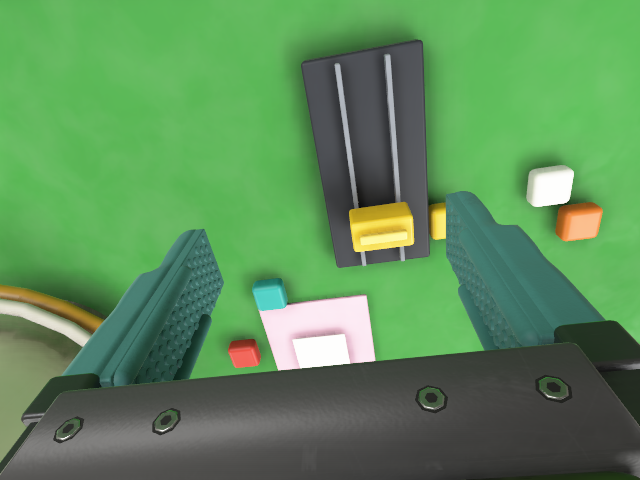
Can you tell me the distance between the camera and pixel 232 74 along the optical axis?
0.30 metres

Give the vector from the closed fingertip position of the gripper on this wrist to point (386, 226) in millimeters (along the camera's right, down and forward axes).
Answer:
(50, -11, 145)

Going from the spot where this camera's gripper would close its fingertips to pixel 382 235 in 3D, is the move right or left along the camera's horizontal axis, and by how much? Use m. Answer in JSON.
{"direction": "right", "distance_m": 0.047}

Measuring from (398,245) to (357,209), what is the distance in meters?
0.05

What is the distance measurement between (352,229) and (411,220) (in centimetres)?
4.7

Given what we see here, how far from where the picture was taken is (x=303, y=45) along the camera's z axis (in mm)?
287

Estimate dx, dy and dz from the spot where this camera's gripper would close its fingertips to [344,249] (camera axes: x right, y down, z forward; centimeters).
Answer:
(2.1, 0.8, 20.1)

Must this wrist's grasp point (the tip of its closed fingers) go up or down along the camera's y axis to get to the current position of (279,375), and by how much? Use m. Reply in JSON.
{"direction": "down", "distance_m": 0.023}

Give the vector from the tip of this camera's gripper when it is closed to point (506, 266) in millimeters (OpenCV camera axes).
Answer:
(46, 6, -56)

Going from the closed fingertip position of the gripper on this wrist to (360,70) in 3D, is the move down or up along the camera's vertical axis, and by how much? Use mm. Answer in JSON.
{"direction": "up", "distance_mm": 126}

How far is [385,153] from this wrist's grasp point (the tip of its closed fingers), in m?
0.18

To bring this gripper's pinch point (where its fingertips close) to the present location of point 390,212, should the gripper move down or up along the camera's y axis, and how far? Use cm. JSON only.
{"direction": "up", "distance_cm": 2.3}

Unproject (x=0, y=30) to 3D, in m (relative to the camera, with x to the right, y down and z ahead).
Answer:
(-0.245, -0.161, 0.287)

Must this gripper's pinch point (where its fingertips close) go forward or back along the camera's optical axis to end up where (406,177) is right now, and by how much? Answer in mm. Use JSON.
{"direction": "forward", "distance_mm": 164}

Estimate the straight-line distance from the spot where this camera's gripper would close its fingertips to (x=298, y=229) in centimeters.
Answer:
21.4

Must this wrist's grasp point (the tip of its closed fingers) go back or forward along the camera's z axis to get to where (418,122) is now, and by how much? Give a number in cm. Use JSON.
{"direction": "forward", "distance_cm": 14.2}

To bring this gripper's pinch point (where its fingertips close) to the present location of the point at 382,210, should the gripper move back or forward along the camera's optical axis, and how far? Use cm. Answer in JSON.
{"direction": "forward", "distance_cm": 15.7}

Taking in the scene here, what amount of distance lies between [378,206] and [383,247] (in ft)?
0.12

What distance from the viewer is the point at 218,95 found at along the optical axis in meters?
0.31

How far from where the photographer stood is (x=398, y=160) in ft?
1.02
